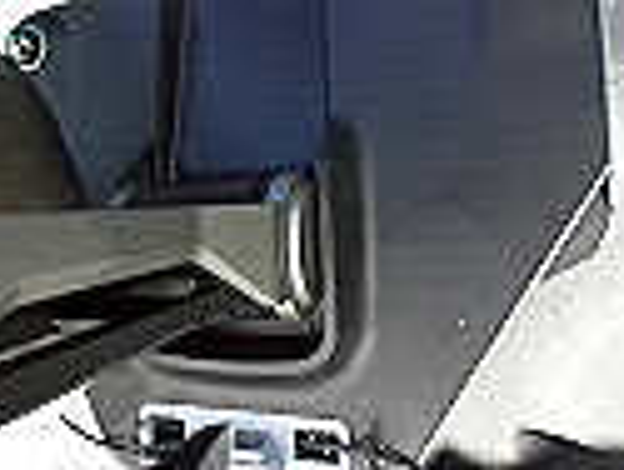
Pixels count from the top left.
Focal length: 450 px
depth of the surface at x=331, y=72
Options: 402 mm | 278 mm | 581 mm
402 mm
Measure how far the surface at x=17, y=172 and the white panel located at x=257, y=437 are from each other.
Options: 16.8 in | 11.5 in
11.5 in
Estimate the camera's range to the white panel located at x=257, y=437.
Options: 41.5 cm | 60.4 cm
41.5 cm
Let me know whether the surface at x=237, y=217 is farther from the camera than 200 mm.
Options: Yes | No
Yes
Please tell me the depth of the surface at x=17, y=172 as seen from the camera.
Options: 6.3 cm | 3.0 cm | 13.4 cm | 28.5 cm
28.5 cm
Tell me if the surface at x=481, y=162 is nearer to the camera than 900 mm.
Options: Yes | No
Yes
